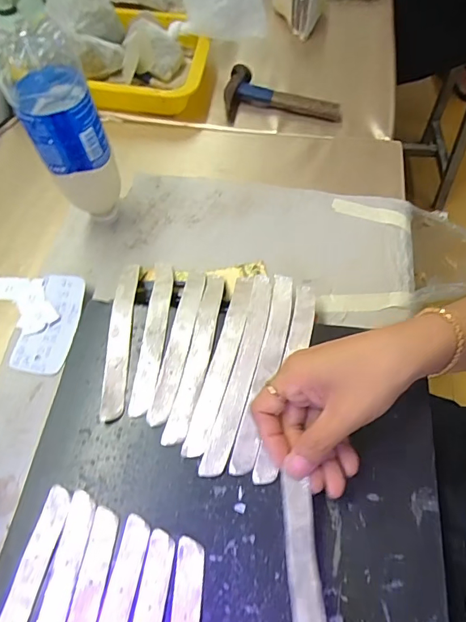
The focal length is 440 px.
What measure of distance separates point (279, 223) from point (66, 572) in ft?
1.248

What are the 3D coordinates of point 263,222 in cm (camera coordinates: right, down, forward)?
(3.5, -10.0, 49.9)

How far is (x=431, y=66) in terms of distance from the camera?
1040 millimetres

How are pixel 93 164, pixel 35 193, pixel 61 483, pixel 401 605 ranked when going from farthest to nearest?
1. pixel 35 193
2. pixel 93 164
3. pixel 61 483
4. pixel 401 605

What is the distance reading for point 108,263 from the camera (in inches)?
18.68

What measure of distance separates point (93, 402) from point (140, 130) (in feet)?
1.310

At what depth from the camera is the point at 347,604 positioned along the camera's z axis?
0.284 meters

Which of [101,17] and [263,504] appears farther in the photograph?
[101,17]

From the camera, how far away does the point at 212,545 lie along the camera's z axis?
30.3cm

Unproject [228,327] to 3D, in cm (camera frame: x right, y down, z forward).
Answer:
(-0.4, 1.5, 38.4)

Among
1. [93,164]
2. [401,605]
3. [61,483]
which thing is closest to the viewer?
[401,605]

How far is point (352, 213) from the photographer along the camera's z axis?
19.94 inches

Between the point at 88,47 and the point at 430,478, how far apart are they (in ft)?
2.073

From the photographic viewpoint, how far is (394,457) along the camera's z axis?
0.335 m

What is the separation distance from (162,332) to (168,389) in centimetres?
5.1

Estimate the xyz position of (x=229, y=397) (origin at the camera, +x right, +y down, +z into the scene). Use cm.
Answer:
(-0.3, 7.0, 35.3)

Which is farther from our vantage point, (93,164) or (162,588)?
(93,164)

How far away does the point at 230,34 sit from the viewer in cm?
62.2

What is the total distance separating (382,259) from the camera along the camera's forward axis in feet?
1.563

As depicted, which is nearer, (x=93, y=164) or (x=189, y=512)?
(x=189, y=512)

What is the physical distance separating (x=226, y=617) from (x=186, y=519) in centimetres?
6.5

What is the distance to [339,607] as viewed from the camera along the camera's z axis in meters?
0.283

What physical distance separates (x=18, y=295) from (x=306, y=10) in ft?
1.924
